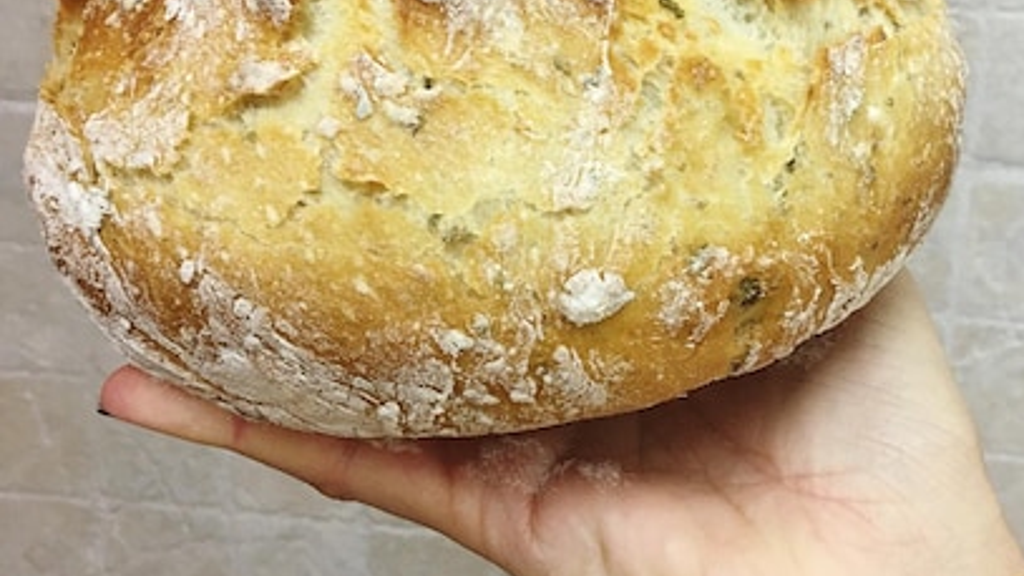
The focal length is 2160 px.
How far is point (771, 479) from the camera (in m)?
0.47
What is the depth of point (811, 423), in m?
0.48
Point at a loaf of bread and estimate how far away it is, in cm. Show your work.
Position in the image: (494, 96)
Edge pixels: (26, 157), (947, 28)
Apparent size = √((947 - 26)² + (157 - 28)²) = 930 px
Real size ≈ 17.2 cm
Distance = focal length × real size / apparent size = 2160 × 17.2 / 930 = 39.9 cm
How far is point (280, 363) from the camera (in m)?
0.40
